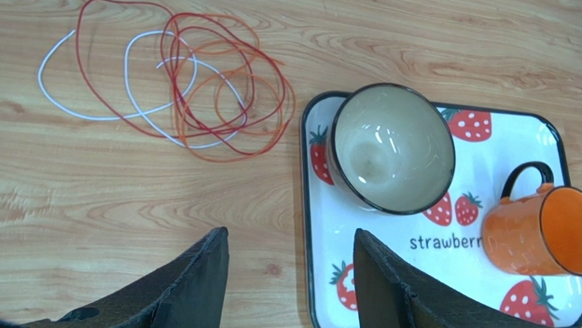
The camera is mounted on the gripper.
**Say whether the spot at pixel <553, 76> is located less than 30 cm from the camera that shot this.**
nope

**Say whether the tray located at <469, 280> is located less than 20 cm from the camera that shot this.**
nope

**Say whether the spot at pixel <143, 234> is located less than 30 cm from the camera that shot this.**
nope

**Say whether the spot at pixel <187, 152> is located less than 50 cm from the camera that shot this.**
yep

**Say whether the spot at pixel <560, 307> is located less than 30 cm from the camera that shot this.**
nope

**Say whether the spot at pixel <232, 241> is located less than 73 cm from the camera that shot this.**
yep

